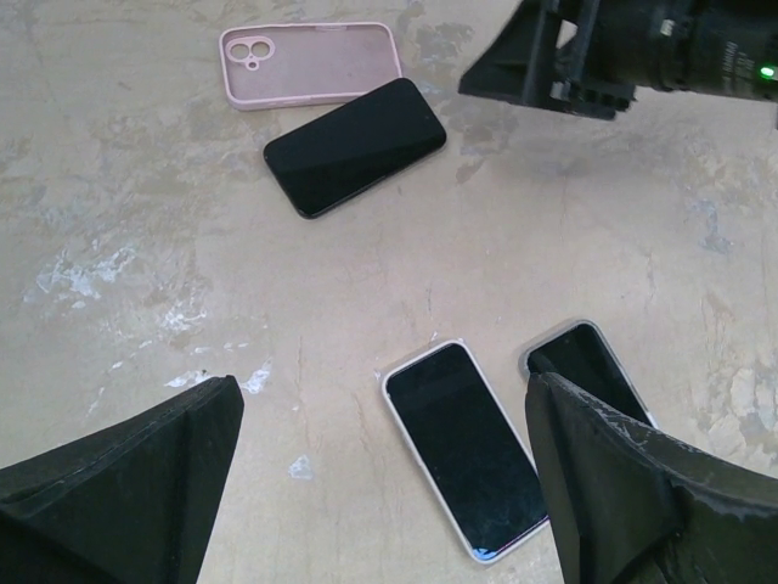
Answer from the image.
**Determine the left-right offset of the white-rimmed phone case at pixel <456, 341> from the fingertips.
A: 1.6 inches right
B: 1.6 inches left**
A

**fingertips to the white-rimmed phone case at pixel <456, 341>, forward component along the gripper's pointing direction only?
A: 13.2 inches
B: 55.4 inches
C: 27.0 inches
D: 6.4 inches**
D

